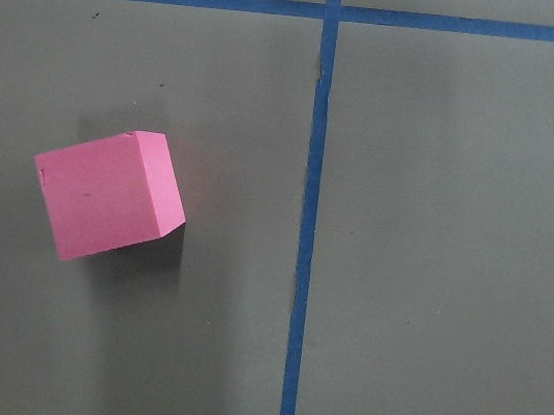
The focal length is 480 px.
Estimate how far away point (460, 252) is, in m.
0.324
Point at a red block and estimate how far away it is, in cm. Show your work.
Position in the image: (108, 193)
Edge pixels: (46, 208), (175, 177)
Size in the image = √((175 − 46)² + (208 − 177)²) = 133 px
True size ≈ 7.9 cm
Depth = focal length × true size ÷ size in the image = 480 × 7.9 ÷ 133 = 28.5 cm
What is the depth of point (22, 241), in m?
0.331
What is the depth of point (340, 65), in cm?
32.2
